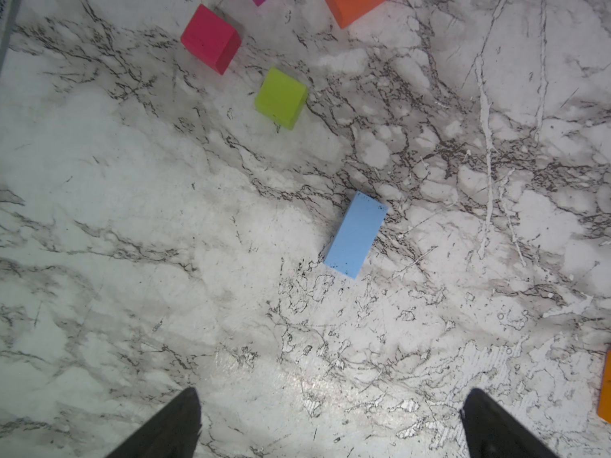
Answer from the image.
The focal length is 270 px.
The light blue block at (364, 218), as compared with the magenta block at (210, 37), is found further to the right in the image.
For the yellow-green block at (280, 100) versus the light blue block at (364, 218) in the camera frame, the vertical direction is up.
the on-screen vertical direction for getting the magenta block at (210, 37) to the light blue block at (364, 218) is down
